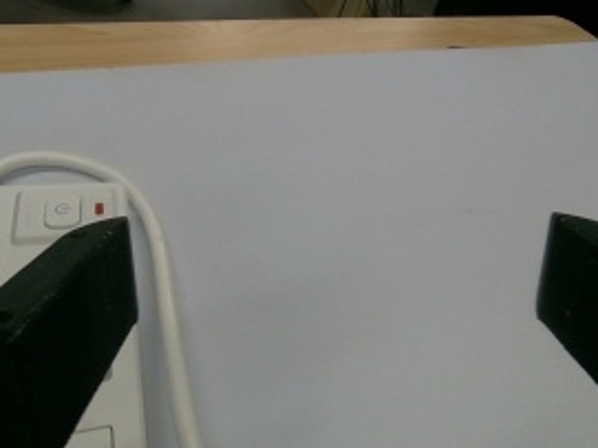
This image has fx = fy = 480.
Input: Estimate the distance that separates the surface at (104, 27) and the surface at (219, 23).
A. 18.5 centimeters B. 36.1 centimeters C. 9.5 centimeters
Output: C. 9.5 centimeters
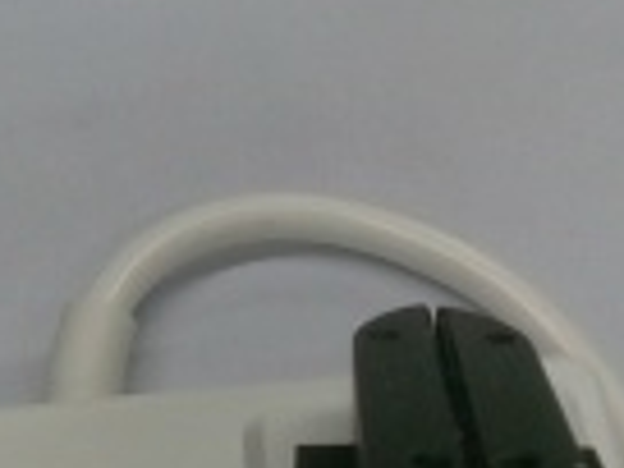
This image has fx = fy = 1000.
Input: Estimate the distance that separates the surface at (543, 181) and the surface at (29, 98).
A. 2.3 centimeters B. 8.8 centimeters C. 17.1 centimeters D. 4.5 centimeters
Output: B. 8.8 centimeters
